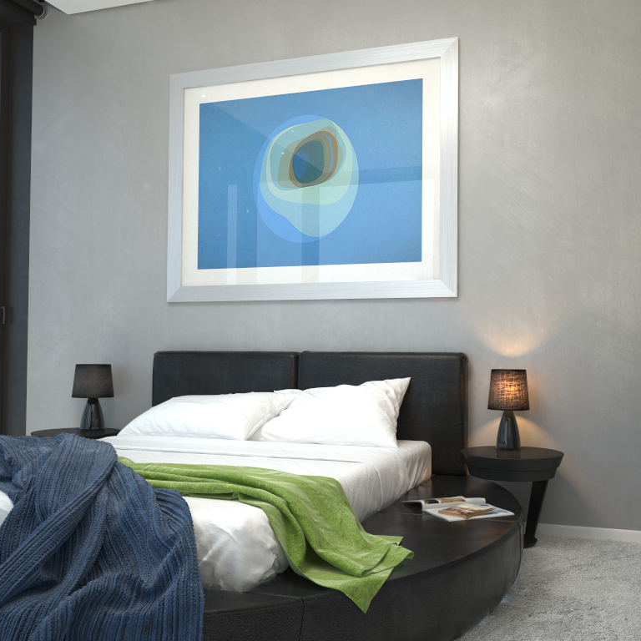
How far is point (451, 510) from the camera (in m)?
3.010
